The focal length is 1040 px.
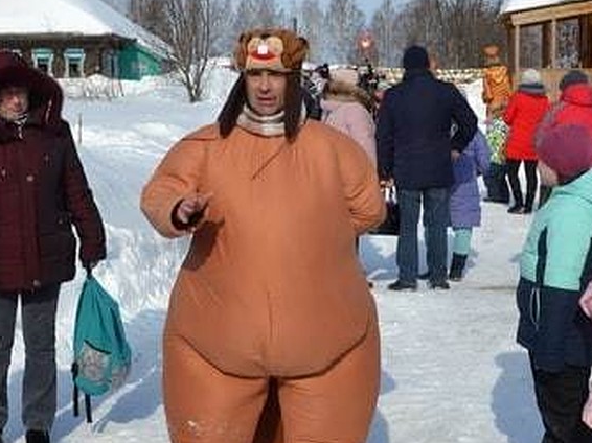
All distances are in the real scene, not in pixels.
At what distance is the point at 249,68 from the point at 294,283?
0.79 m

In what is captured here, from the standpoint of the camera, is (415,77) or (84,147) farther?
(84,147)

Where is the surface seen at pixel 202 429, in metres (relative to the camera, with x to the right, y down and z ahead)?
(-0.33, 0.74, 3.78)

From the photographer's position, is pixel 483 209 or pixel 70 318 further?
pixel 483 209

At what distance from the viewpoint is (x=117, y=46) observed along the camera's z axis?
156 ft

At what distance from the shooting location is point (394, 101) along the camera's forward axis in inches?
333

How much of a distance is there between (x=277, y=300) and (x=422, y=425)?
80.9 inches

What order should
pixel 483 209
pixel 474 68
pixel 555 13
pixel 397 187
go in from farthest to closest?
pixel 474 68 > pixel 555 13 > pixel 483 209 > pixel 397 187

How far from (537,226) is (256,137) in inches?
47.2

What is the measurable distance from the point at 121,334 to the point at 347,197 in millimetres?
1716

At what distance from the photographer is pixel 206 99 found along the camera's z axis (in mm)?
32493

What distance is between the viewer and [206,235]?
3755mm

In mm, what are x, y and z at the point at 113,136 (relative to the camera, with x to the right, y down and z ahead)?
(-2933, -1378, 16835)

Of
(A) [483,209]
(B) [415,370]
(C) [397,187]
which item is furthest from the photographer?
(A) [483,209]

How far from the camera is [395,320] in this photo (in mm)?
7622

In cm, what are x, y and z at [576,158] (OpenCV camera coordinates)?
(110, -25, 401)

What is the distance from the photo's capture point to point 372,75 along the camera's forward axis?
1598cm

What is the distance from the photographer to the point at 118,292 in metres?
8.16

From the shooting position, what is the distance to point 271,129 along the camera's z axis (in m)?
3.77

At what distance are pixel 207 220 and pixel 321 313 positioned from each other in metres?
0.52

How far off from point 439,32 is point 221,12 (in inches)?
980

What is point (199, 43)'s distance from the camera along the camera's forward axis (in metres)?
30.4
